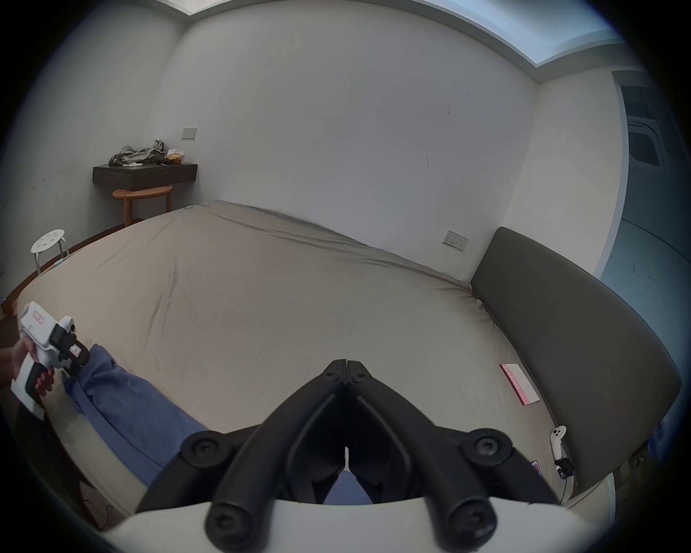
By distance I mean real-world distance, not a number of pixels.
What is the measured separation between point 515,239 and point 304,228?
4.287ft

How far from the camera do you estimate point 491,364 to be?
0.604 meters

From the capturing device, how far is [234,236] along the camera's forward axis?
847 millimetres

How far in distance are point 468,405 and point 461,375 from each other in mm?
111

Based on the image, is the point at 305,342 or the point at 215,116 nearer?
the point at 305,342

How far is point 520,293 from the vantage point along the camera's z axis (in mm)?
816

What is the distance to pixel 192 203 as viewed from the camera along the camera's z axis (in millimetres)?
1323

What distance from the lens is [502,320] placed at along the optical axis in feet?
2.931

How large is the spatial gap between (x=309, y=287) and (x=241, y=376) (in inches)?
15.57

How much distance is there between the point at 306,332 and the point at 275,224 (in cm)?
83.7

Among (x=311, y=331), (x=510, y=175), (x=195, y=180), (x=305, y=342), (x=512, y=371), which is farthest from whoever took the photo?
(x=195, y=180)

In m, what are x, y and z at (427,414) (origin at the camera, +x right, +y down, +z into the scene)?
(0.193, 0.319, 0.383)

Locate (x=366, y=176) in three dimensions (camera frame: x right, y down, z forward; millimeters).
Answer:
(132, -620, 1159)

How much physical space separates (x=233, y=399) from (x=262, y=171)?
134.3 centimetres

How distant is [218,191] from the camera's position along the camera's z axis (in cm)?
127.1

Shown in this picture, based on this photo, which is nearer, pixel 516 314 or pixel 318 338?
pixel 318 338

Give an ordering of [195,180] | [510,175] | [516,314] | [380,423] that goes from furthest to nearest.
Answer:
[195,180] → [510,175] → [516,314] → [380,423]

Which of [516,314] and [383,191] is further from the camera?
[383,191]

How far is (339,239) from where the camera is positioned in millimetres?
1240

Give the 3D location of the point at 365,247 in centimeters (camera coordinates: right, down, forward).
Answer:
(12.5, -18.1, 125.6)

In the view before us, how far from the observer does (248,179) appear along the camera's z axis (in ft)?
4.005

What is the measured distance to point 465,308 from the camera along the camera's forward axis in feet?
3.197

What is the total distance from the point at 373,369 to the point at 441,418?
8.33 inches
